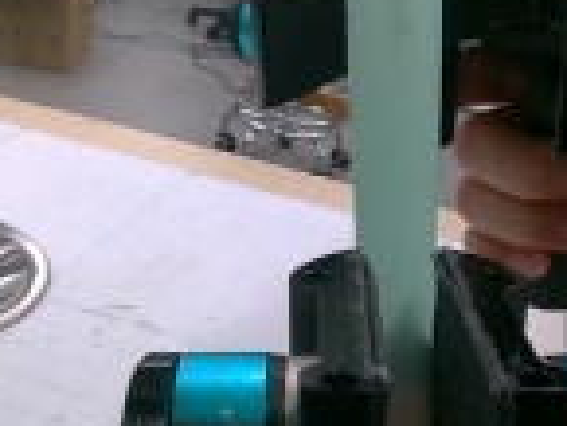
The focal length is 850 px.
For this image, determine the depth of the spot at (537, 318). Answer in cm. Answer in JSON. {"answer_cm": 45.3}
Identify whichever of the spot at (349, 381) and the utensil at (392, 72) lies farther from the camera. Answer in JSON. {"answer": "utensil at (392, 72)"}
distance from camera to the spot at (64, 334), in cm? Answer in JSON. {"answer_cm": 37.1}
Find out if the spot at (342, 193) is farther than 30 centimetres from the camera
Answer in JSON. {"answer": true}
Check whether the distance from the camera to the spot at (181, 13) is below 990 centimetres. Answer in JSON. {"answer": true}
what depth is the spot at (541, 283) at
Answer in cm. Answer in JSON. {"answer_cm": 25.8}
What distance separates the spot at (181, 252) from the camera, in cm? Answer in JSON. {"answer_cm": 46.3}
